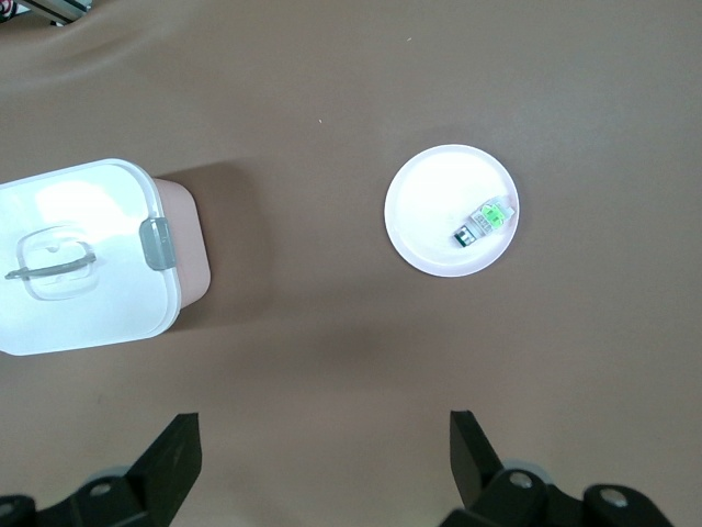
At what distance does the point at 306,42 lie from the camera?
2.017 ft

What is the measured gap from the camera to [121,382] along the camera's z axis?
76.0 cm

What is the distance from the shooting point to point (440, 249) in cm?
61.1

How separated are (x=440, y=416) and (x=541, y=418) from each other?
14.8 centimetres

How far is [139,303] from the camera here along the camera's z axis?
55.2 cm

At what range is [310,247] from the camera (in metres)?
0.657

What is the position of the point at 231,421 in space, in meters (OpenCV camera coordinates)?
(-0.209, 0.268, 0.728)

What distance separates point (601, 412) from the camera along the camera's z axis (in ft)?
1.998

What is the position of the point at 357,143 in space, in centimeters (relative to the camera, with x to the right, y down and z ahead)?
(0.5, -17.8, 62.1)

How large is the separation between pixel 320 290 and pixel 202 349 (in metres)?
0.237

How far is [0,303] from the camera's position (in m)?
0.590

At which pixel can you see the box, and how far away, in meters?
(82, 257), 0.556 meters

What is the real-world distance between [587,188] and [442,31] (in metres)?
0.291

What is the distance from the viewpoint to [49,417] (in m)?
0.803

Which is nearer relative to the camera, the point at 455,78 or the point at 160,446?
the point at 160,446

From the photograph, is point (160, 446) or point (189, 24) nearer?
point (160, 446)

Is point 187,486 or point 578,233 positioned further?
point 578,233
